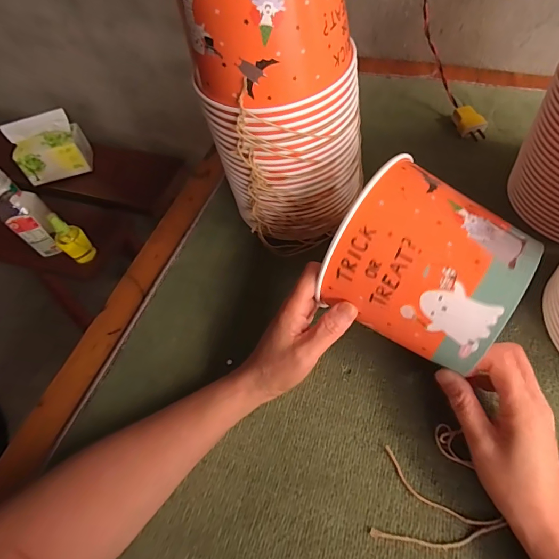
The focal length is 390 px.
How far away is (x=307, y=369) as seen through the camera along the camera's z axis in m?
0.334

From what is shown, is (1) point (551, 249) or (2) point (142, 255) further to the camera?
(2) point (142, 255)

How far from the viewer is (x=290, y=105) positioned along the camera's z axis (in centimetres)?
32.6

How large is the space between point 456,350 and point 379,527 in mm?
155

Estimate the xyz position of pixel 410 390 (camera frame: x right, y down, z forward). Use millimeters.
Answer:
(125, 100, 378)

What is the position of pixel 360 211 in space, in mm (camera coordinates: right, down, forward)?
(65, -55, 300)

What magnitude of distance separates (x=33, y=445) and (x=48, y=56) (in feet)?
3.305

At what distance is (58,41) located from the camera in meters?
0.937

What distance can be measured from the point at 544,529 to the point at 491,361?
10.8 centimetres

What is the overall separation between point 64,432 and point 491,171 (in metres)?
0.585

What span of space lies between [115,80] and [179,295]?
83.3cm

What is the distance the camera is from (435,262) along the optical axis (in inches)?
11.18

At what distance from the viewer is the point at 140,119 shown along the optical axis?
1098 millimetres

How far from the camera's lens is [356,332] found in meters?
0.414

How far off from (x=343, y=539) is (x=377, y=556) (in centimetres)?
2.7

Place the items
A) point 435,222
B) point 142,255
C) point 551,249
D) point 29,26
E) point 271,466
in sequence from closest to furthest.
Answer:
point 435,222
point 271,466
point 551,249
point 142,255
point 29,26

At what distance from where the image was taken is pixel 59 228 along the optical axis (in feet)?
2.376

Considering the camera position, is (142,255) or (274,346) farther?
(142,255)

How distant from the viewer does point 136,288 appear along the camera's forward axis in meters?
0.496

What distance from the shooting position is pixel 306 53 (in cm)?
29.7

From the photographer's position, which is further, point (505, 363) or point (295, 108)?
point (295, 108)

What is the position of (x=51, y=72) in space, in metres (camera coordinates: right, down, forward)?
(-0.604, -0.562, 1.036)

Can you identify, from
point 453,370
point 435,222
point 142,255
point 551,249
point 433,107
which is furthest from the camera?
point 433,107
